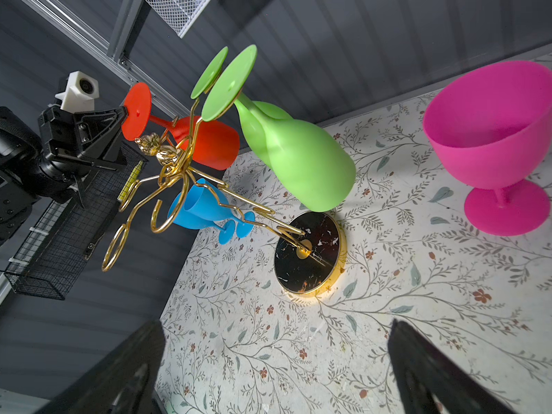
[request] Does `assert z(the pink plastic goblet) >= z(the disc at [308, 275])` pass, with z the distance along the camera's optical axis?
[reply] no
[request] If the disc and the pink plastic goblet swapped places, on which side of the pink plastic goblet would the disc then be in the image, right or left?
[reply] right
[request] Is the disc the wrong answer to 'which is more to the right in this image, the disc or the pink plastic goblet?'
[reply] yes
